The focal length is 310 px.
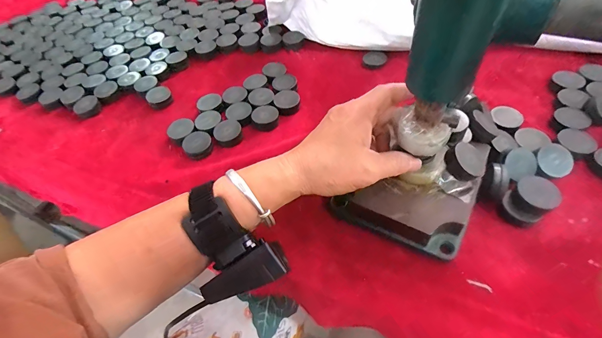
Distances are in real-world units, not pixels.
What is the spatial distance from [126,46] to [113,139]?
20.9 centimetres

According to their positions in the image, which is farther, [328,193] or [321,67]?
[321,67]

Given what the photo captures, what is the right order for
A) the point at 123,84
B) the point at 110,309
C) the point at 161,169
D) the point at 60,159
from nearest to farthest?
the point at 110,309 < the point at 161,169 < the point at 60,159 < the point at 123,84

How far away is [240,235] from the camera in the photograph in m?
0.25

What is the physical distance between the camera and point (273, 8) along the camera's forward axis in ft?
1.46

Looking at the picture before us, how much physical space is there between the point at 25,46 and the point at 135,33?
8.38 inches

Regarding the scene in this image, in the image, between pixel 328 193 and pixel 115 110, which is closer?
pixel 328 193

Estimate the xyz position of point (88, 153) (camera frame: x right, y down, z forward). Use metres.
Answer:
(-0.280, -0.020, 0.411)

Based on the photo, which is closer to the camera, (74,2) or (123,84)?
(123,84)

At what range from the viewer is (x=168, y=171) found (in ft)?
1.20

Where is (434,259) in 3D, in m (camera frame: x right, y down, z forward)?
(0.117, 0.080, 0.274)

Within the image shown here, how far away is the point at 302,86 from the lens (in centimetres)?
41.9

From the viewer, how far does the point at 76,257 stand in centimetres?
22.4

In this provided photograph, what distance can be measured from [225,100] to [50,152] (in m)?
0.24

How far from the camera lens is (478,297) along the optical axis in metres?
0.25

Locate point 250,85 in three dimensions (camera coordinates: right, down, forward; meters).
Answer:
(-0.070, -0.116, 0.431)

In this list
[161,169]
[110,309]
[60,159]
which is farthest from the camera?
[60,159]

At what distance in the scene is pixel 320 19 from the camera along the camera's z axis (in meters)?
0.46

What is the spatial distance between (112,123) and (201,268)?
0.941 feet

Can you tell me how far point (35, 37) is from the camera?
585mm

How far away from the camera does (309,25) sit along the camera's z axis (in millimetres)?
464

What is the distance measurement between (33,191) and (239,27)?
40.6 cm

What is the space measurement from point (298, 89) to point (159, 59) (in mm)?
241
